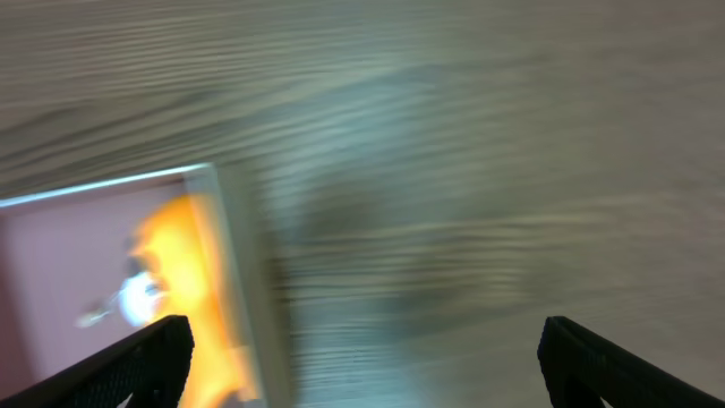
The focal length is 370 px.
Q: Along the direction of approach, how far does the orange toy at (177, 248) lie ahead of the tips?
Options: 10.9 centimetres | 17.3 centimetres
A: 10.9 centimetres
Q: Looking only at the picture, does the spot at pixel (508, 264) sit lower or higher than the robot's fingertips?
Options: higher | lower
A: higher
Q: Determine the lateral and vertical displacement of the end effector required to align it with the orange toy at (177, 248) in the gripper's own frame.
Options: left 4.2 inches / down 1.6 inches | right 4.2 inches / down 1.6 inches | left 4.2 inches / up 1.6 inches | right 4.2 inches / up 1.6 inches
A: left 4.2 inches / down 1.6 inches
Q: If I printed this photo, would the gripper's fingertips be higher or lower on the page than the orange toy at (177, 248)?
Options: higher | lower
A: lower
